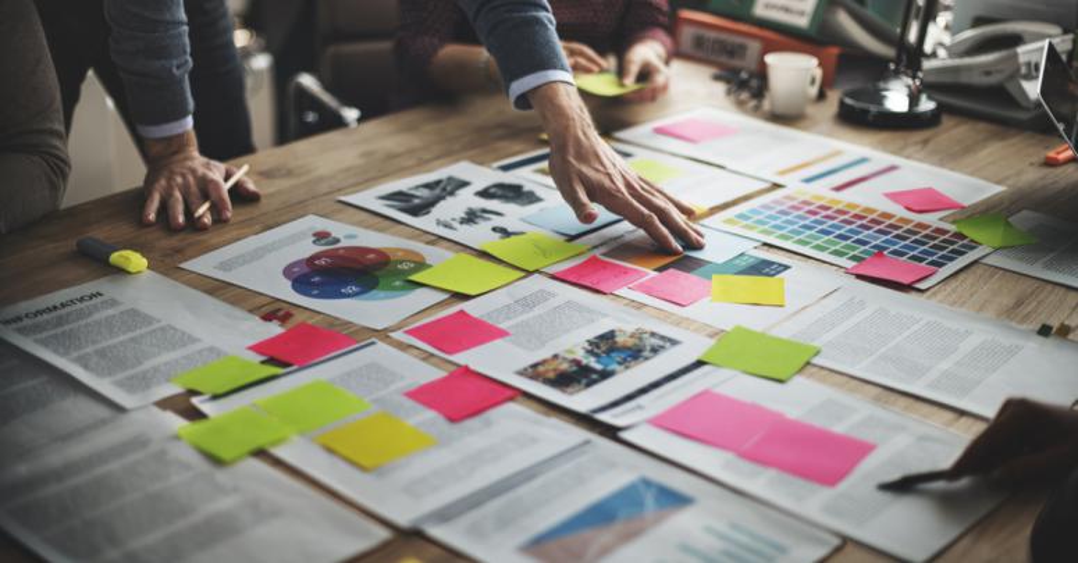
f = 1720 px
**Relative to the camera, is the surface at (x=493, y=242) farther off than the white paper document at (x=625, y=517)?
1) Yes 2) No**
1

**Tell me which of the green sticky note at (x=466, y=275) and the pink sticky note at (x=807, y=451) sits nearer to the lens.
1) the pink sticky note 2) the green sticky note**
1

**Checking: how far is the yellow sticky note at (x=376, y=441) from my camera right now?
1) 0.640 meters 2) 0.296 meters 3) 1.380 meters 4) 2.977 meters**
3

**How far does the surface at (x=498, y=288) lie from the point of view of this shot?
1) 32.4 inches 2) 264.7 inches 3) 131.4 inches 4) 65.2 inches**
4

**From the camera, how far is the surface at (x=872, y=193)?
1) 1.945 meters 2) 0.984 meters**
1

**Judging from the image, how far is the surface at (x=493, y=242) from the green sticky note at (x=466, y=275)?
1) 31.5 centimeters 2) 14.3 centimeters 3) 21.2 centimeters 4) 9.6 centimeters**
4

